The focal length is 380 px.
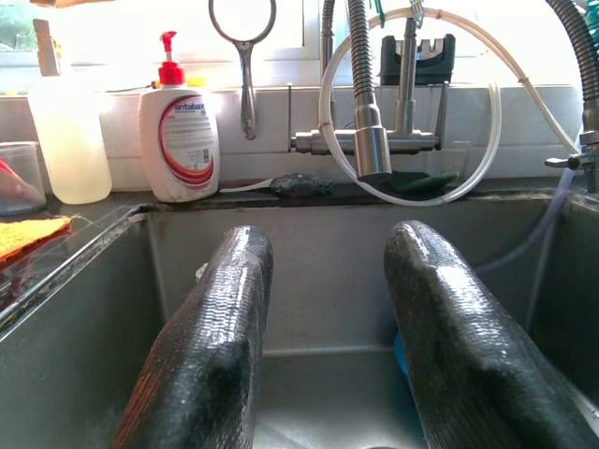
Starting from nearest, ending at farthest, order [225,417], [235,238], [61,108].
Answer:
[225,417] → [235,238] → [61,108]

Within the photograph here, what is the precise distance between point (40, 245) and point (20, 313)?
0.113 metres

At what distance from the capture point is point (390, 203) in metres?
0.450

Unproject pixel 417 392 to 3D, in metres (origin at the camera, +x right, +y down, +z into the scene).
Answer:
(0.023, 0.035, 0.074)

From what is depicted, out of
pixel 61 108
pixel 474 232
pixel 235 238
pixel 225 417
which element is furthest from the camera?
pixel 474 232

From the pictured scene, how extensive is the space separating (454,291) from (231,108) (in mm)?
460

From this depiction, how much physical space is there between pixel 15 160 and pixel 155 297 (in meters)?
0.220

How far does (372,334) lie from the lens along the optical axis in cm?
50.7

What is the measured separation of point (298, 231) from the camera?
0.457 m

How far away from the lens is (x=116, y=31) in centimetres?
51.3

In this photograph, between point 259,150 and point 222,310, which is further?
point 259,150

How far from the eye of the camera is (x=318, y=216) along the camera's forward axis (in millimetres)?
453

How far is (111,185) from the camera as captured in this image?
1.639 ft

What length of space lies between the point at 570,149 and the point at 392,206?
0.695 feet

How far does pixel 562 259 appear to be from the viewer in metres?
0.454

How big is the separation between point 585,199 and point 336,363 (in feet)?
1.187

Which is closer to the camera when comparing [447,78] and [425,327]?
[425,327]

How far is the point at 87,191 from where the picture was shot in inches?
17.87

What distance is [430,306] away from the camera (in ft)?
0.225

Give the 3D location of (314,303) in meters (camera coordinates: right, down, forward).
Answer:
(0.017, 0.110, 0.489)

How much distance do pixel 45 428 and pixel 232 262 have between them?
277 millimetres

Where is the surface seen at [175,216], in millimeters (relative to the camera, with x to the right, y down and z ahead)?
(-151, -4, 444)

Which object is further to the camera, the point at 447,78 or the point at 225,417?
the point at 447,78
